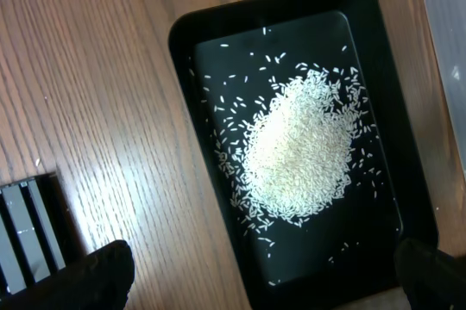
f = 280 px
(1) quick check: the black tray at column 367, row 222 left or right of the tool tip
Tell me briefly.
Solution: From what I can see, right.
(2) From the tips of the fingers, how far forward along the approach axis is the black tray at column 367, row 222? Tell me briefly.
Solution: About 16.0 cm, forward only.
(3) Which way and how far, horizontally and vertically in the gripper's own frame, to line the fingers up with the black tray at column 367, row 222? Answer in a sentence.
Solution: The gripper should go 10.9 cm right and 11.9 cm down.
